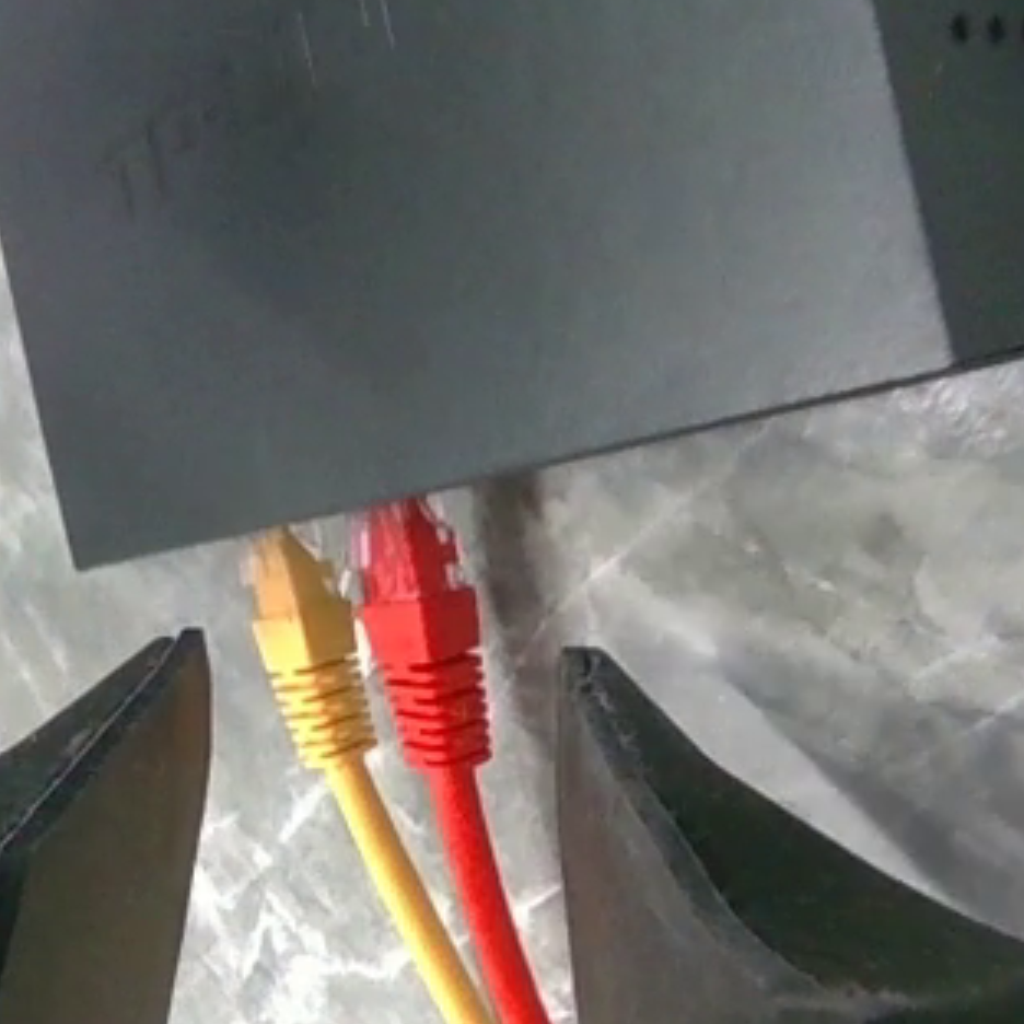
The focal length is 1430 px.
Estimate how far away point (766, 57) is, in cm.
10.8
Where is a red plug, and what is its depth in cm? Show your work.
Position in the image: (418, 612)
Opposite edges: (376, 654), (478, 618)
Apparent span = √((478 - 376)² + (654 - 618)²) = 108 px
Physical span ≈ 1.3 cm
Depth = focal length × physical span / apparent span = 1430 × 1.3 / 108 = 17.2 cm
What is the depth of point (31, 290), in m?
0.220
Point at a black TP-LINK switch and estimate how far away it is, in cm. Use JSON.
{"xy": [513, 80], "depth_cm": 12.9}
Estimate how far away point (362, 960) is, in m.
0.228
